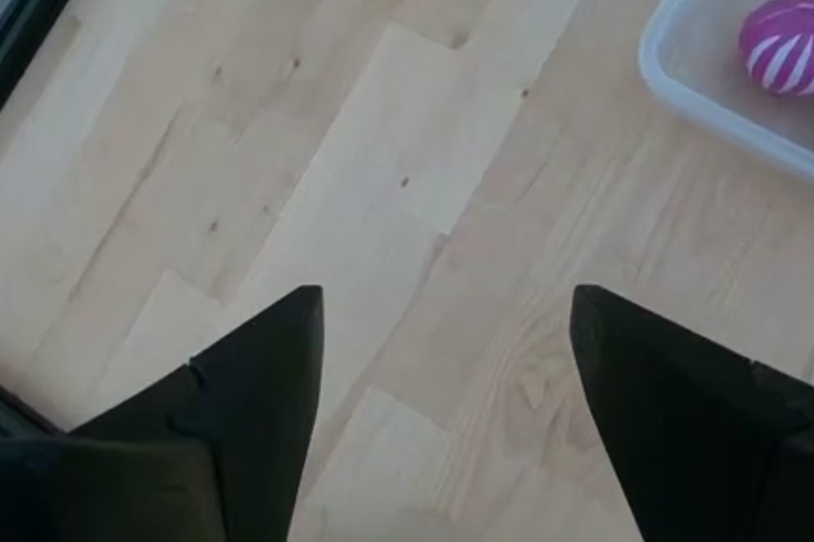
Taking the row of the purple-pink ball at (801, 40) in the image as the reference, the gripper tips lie below it.
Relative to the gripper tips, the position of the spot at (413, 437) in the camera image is lower.
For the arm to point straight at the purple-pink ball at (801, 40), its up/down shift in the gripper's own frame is 3.5 cm up.
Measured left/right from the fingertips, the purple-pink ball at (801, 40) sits 17.7 cm to the right.
